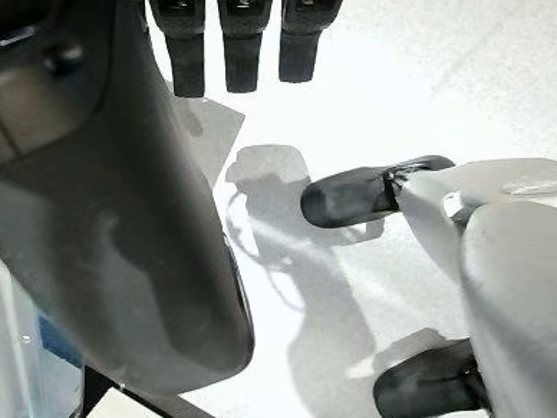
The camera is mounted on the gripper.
1. Along the viewing direction, how far away is the point at (427, 312)? Measure in cm. Round it. Digits only.
66
2. The point at (109, 104) closer than 9 cm to the lens?
Yes
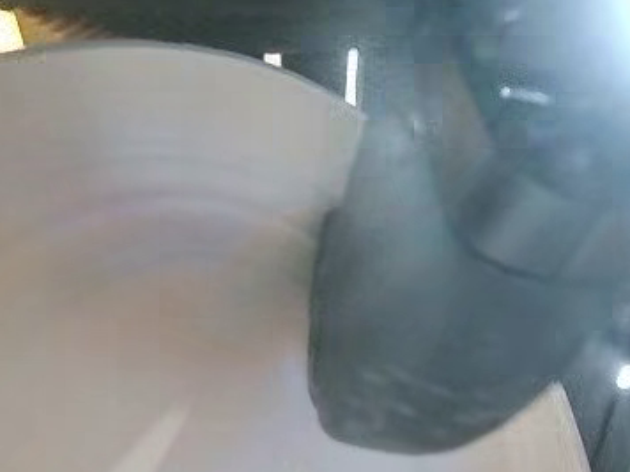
3. Along the viewing direction, how far away is the point at (464, 121)? Measure in cm. Round it. Digits only.
5
4. The point at (200, 15) closer than 4.2 cm to the lens?
No
